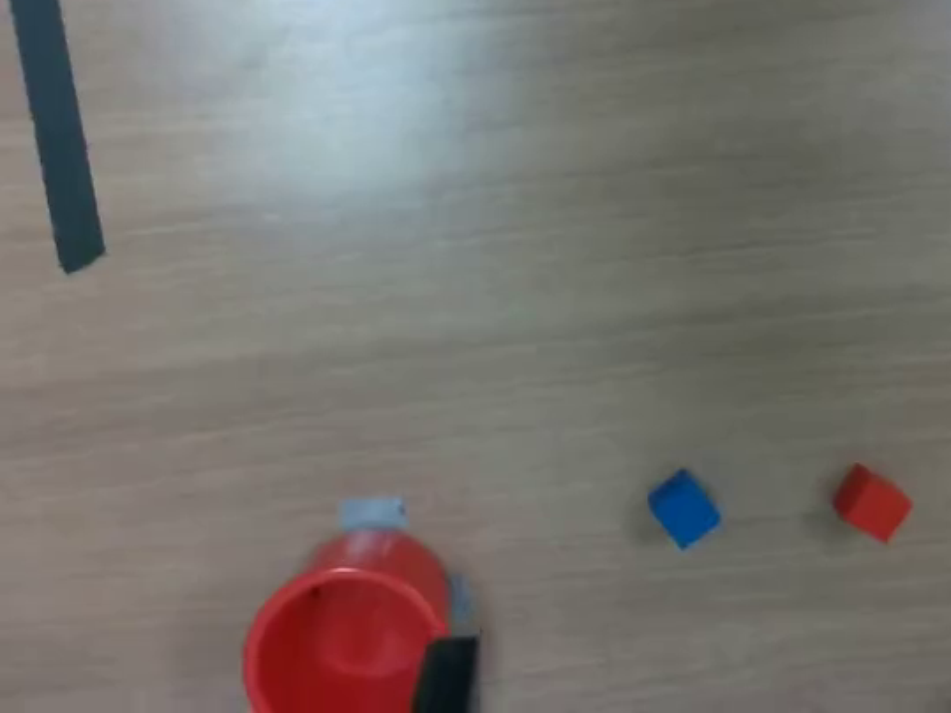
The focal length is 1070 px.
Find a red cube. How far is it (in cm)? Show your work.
Pixel: (872, 503)
Edges: (858, 526), (885, 481)
Size in pixels = sqrt((885 - 858)^2 + (526 - 481)^2) = 52 px
Actual size: about 2.6 cm
Distance = focal length * actual size / size in pixels = 1070 * 2.6 / 52 = 53.5 cm
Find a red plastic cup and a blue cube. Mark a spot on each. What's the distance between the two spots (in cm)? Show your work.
Red plastic cup: pixel (339, 639), depth: about 56.1 cm
Blue cube: pixel (680, 502), depth: about 53.5 cm
Offset in the image plane: about 18.9 cm
Depth offset = 56.1 - 53.5 = 2.6 cm
Total distance = sqrt(offset in the image plane^2 + depth offset^2) = sqrt(18.9^2 + 2.6^2) = 19.1 cm
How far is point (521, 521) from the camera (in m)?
0.56
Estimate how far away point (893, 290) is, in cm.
54.7
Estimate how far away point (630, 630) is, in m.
0.57
